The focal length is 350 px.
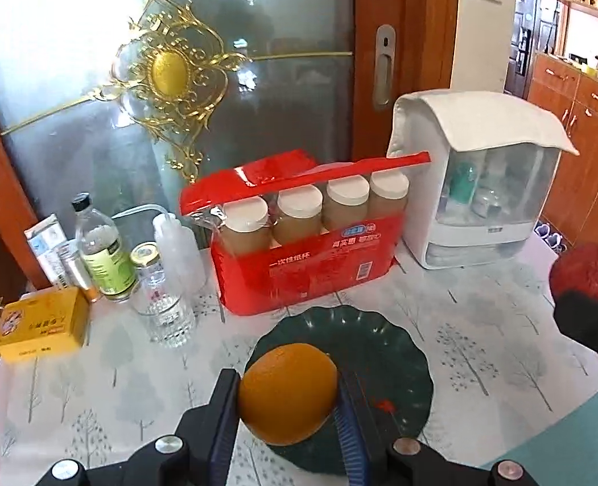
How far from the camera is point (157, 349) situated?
47.3cm

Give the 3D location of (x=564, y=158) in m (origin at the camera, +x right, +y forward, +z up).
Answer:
(1.537, 1.563, 0.552)

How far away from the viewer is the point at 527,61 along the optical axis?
198.0cm

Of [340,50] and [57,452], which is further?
[340,50]

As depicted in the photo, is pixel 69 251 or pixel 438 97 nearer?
pixel 438 97

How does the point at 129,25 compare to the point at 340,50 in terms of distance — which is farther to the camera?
the point at 340,50

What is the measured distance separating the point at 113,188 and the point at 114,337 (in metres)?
0.258

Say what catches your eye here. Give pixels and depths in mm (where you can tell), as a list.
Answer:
- dark green plate (391, 362): 442 mm
- glass jar (165, 303)
- white appliance (483, 192): 502 mm
- red fruit (584, 270)
- yellow box (42, 323): 449 mm

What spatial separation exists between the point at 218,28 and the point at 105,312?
1.628 feet

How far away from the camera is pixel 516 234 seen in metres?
0.532

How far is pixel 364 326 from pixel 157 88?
47.2cm

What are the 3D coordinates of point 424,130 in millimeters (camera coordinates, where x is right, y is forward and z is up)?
(185, 478, 170)

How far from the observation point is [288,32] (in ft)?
1.577

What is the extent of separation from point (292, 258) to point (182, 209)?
15.2cm

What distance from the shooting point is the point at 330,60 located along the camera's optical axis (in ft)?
1.733

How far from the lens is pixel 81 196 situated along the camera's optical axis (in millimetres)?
448

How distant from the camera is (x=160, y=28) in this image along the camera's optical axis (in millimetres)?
415

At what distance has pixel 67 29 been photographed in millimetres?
360
